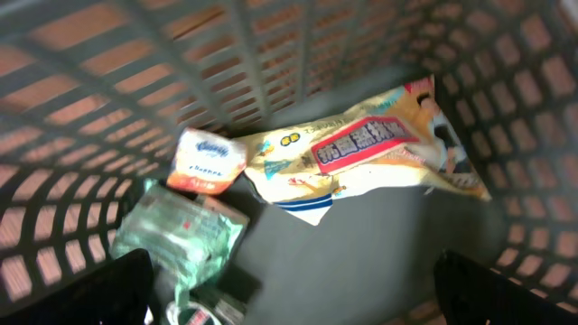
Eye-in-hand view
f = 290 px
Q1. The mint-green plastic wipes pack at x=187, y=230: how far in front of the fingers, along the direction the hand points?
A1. About 0.122 m along the axis.

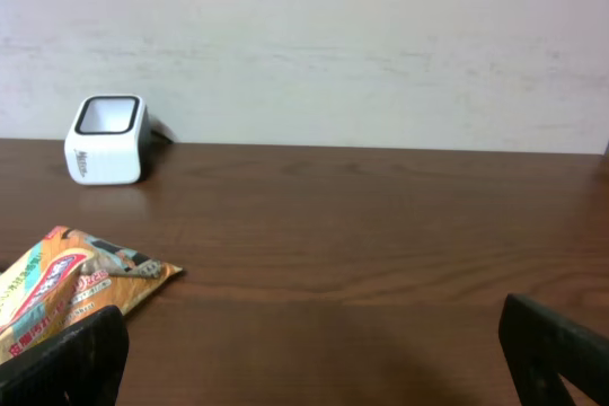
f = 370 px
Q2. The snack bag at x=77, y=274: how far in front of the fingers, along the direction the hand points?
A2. About 0.157 m along the axis.

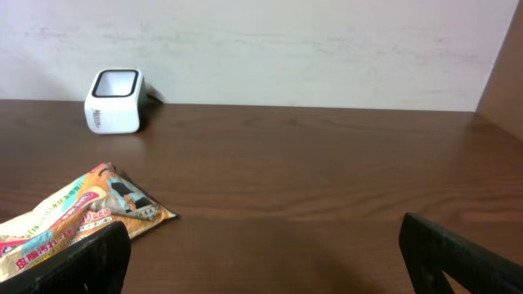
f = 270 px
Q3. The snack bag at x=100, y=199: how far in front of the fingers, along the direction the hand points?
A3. About 0.158 m along the axis.

